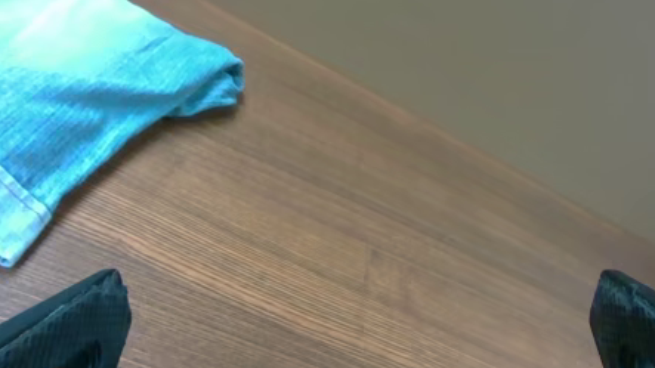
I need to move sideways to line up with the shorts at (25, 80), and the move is 197 mm to the left.
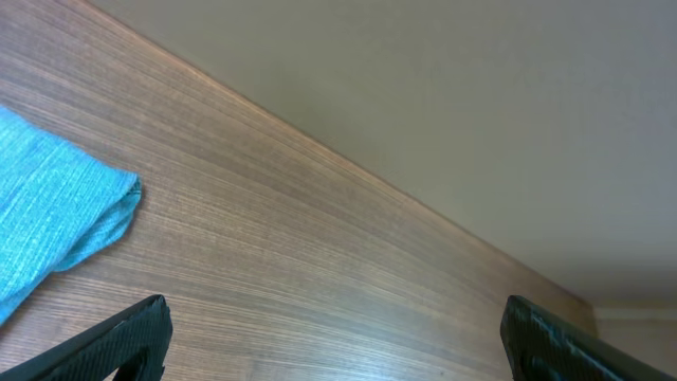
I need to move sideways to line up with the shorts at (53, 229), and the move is 200 mm to the left.
